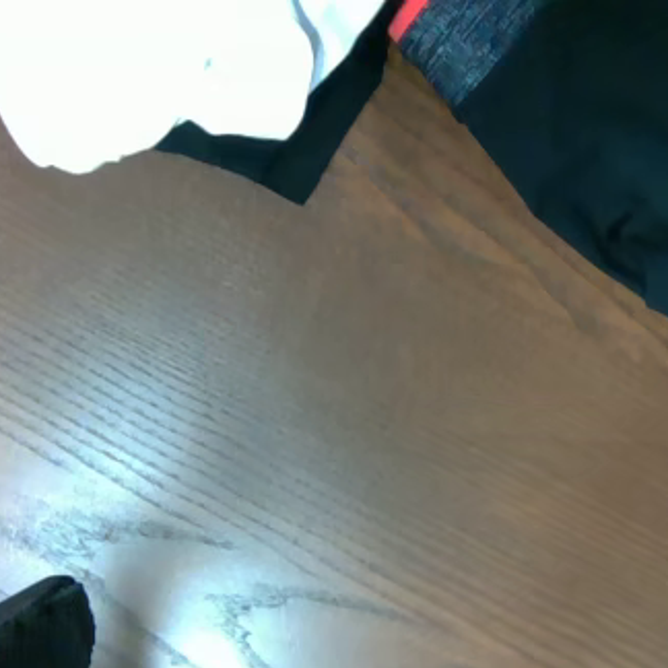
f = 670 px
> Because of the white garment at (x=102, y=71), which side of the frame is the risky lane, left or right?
left
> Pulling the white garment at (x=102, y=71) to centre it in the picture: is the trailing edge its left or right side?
left
